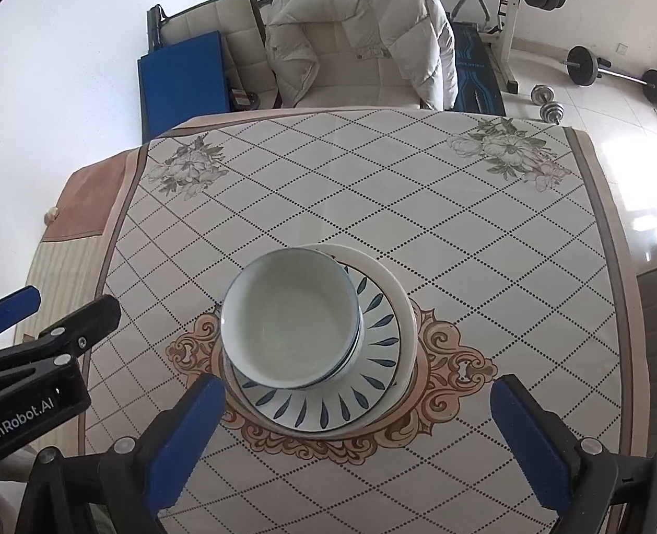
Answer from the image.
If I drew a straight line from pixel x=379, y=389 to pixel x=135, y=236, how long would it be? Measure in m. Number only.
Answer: 0.472
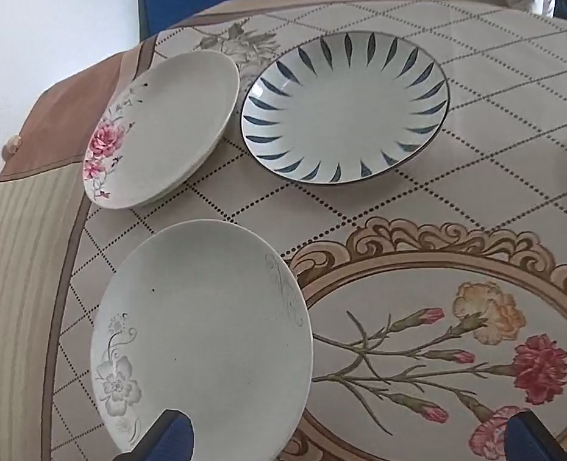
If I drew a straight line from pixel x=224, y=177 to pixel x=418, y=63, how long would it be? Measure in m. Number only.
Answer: 0.206
